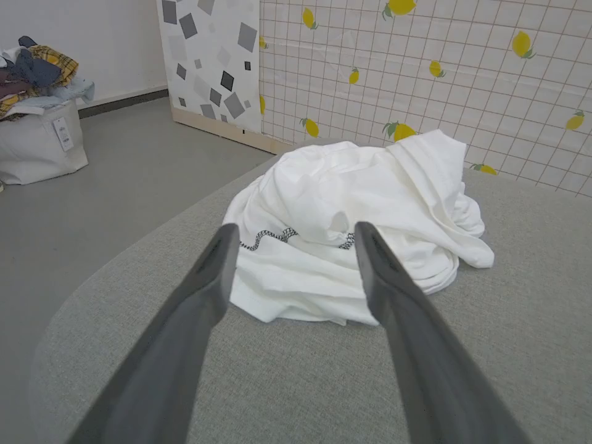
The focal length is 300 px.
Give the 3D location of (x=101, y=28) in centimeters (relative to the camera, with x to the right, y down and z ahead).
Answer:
(-96.4, -96.2, 140.0)

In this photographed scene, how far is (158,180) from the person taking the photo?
3.686 feet

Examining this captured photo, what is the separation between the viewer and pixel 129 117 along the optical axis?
1609 mm

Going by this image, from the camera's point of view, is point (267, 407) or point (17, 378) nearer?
point (267, 407)

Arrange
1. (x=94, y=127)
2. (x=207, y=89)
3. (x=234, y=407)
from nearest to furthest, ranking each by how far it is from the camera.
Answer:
(x=234, y=407) < (x=207, y=89) < (x=94, y=127)

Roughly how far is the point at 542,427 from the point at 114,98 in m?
1.994

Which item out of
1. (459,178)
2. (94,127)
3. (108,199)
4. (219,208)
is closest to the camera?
(459,178)

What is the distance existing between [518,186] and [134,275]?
0.486 meters

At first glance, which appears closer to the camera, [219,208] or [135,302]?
[135,302]

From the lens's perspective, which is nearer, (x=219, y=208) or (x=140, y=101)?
(x=219, y=208)

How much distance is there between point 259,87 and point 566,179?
1.014 meters

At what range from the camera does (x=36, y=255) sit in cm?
80.4

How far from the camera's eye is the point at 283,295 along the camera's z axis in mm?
228

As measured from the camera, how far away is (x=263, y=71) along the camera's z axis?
1.110 metres

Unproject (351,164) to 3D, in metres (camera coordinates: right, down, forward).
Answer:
(0.052, -0.056, 0.290)

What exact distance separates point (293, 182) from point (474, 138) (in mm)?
827

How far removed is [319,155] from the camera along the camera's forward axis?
0.295 m

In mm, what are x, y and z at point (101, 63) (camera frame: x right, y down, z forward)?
(-1001, -818, 1468)

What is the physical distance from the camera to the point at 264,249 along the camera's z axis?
0.241 metres

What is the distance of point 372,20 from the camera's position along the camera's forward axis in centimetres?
84.9

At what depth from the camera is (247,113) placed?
1246 millimetres

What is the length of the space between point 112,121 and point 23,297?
118.3 centimetres

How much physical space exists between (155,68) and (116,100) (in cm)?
30.2
